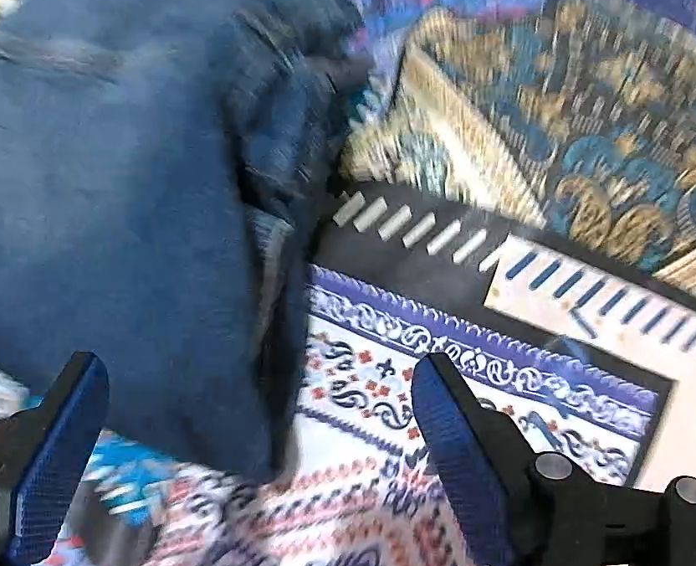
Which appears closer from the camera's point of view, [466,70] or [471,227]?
[471,227]

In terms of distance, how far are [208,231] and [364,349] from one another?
61mm

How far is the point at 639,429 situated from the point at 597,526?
8.5 centimetres

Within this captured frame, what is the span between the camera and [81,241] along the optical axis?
157 mm

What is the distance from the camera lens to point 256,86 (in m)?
0.157

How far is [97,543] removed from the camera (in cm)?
17.3

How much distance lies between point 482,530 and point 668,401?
0.306ft

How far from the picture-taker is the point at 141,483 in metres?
0.182

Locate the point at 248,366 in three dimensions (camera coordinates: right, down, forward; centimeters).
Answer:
(-2.9, 2.5, 14.8)

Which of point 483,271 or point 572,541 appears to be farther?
point 483,271

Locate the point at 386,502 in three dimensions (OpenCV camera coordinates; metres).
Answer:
(0.014, 0.067, 0.147)

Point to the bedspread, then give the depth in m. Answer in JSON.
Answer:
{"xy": [607, 182], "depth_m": 0.155}

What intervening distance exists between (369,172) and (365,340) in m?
0.059

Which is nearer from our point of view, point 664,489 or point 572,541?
point 572,541

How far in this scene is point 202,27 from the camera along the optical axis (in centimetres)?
16.3

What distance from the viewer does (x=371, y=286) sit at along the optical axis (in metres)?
0.169

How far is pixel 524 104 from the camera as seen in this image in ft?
0.577

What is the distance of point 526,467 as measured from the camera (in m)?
0.079
